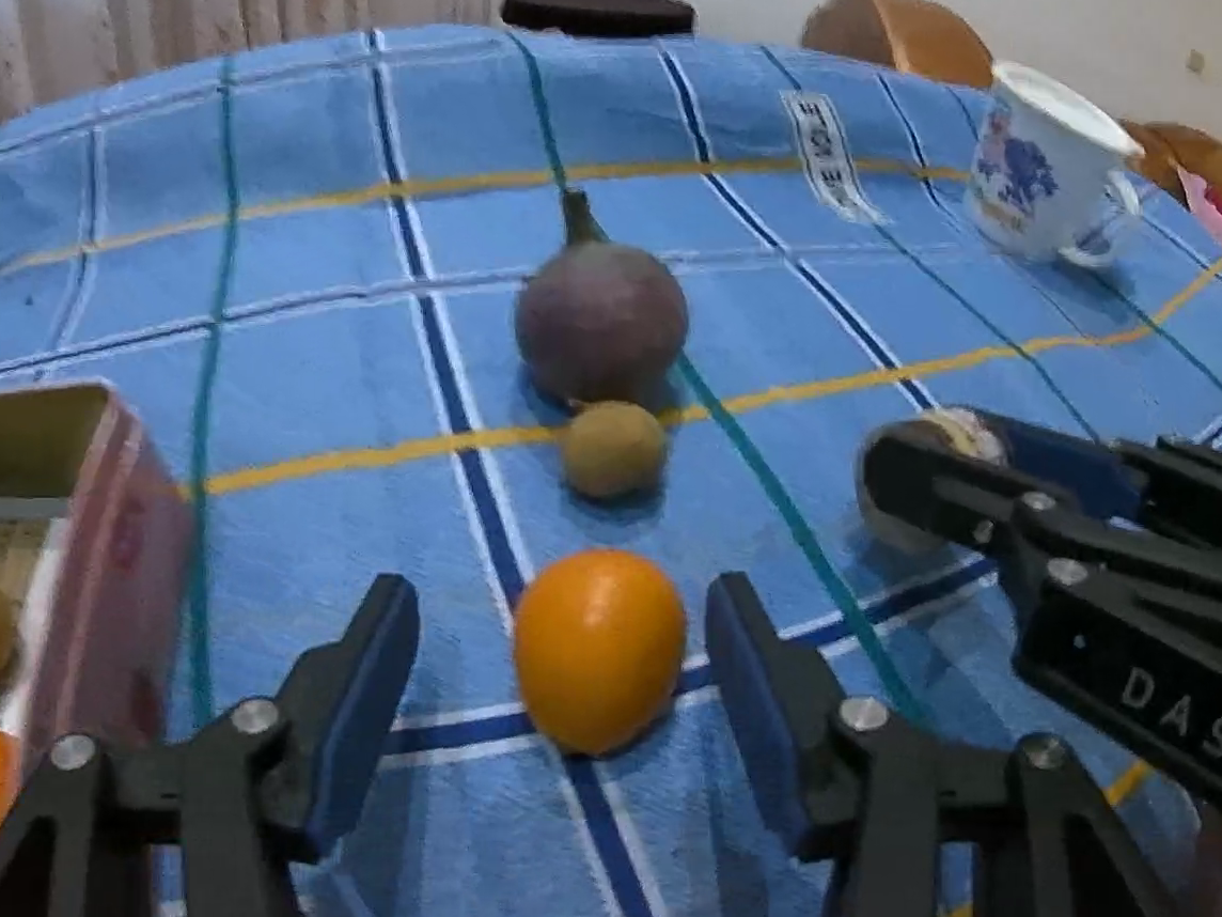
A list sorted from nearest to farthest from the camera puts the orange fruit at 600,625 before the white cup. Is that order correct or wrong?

correct

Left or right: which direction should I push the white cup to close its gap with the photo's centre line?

left

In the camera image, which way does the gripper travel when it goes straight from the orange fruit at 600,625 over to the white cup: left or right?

right

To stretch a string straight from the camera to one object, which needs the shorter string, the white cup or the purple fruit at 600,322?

the purple fruit

